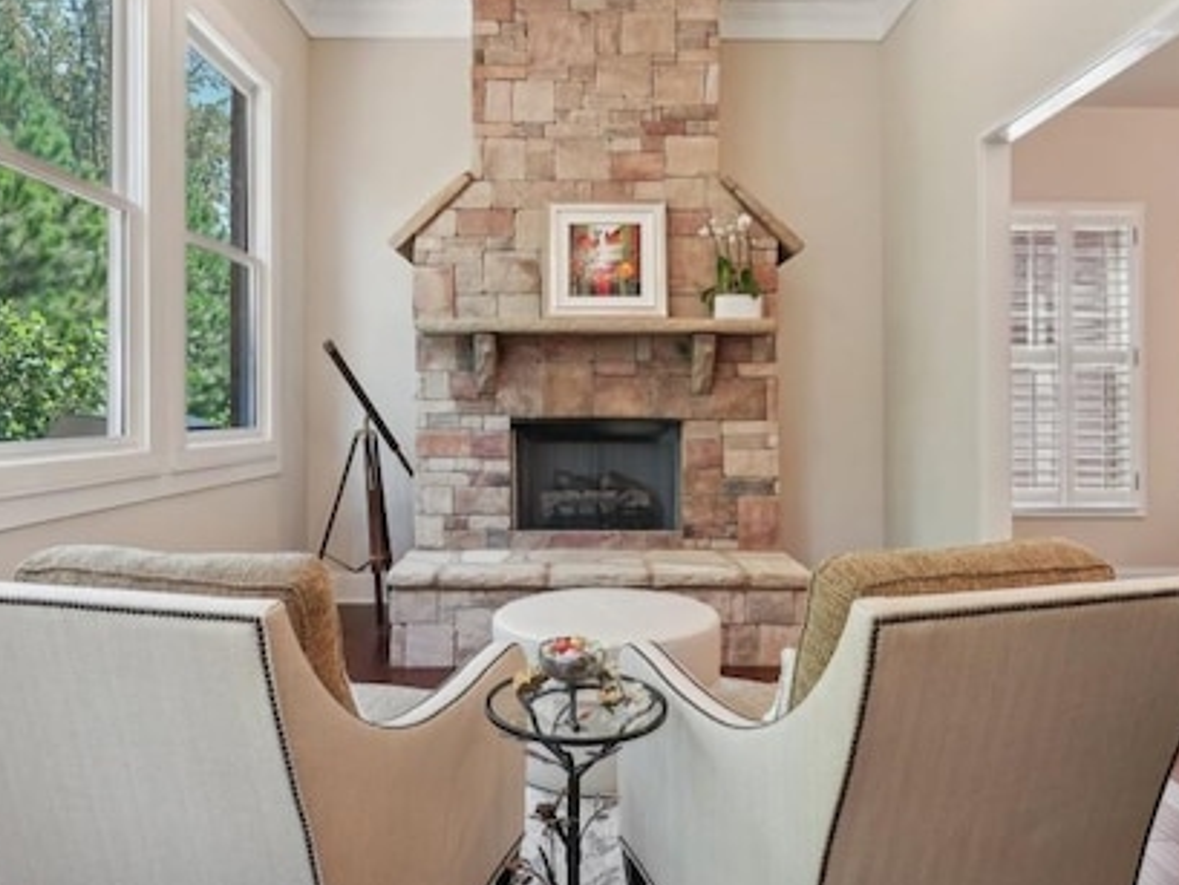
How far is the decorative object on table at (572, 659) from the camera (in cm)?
144.5
